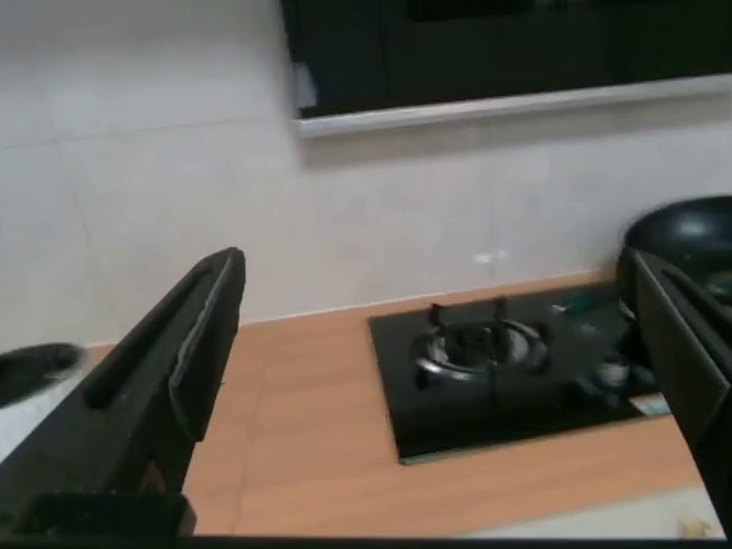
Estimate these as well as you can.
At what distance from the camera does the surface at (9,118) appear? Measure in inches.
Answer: 32.8
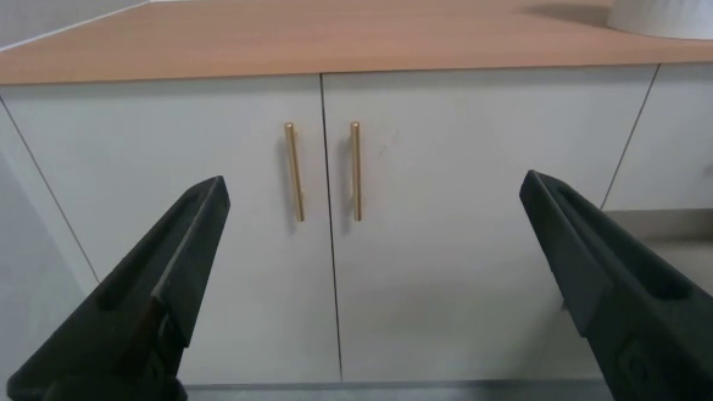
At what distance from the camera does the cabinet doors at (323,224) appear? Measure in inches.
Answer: 22.0
